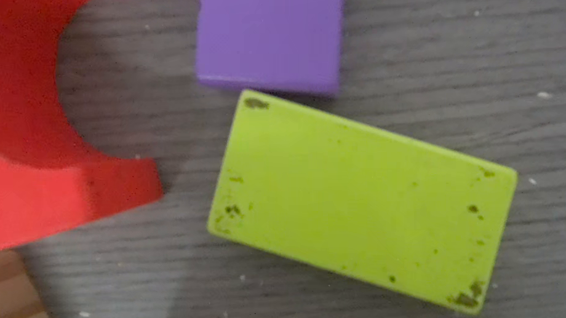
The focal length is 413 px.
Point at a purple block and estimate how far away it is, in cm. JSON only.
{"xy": [269, 13], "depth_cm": 8.5}
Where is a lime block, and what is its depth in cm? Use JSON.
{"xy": [362, 200], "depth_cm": 8.6}
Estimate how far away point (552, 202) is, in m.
0.10
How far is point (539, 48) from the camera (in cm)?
9.8
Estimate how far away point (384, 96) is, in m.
0.10
